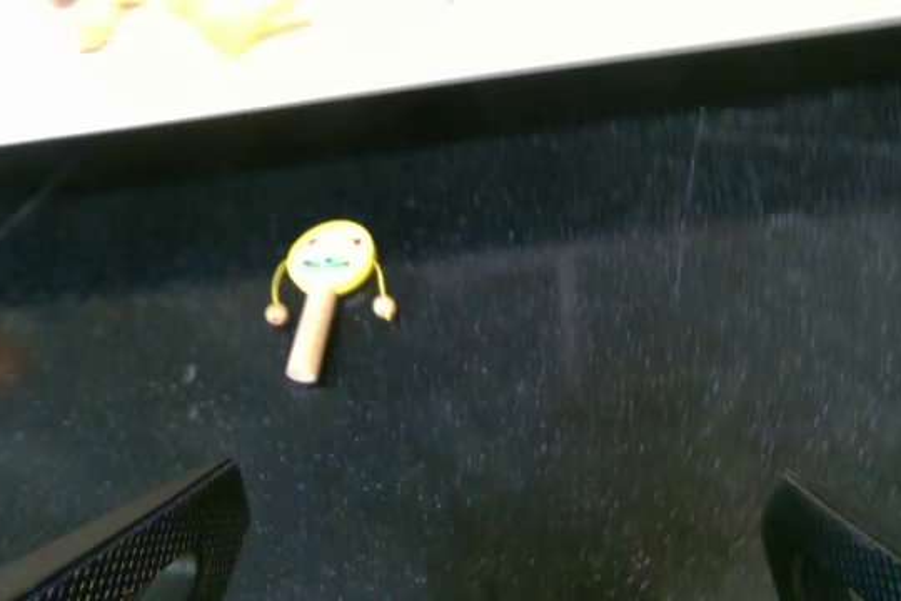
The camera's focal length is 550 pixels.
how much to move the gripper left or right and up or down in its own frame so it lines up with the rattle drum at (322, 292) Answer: left: 10.4 cm, then down: 6.2 cm
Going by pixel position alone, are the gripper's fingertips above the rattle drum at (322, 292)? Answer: no
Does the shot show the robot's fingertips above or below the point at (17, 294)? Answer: below
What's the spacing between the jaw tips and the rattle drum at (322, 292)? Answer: roughly 22.8 cm
